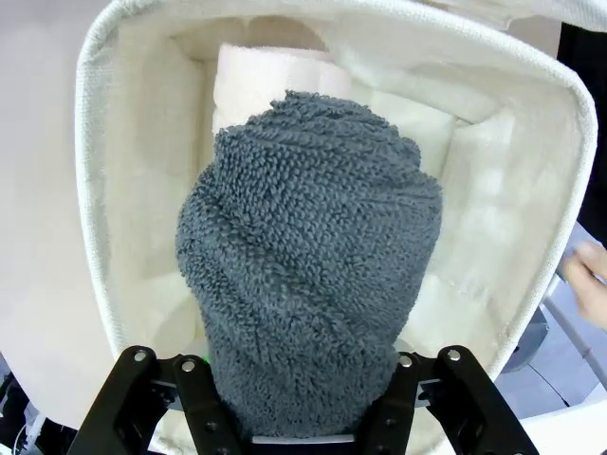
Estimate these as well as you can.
the dark grey towel @ (308, 257) observed depth: 0.081 m
the point at (278, 170) observed depth: 0.081 m
the point at (404, 283) observed depth: 0.088 m
the pale pink towel @ (261, 71) observed depth: 0.141 m
the point at (253, 344) observed depth: 0.081 m
the point at (129, 184) observed depth: 0.146 m
